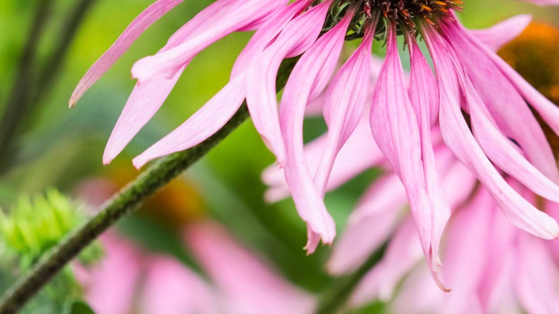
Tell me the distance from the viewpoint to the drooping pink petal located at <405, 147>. 22.0 cm.
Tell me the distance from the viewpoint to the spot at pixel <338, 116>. 22.1 cm.
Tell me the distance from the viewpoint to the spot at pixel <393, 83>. 23.2 cm.
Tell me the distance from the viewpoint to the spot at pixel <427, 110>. 23.1 cm.
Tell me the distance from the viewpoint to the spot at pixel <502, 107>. 24.3 cm.
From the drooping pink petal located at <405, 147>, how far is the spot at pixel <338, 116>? 1.3 cm.
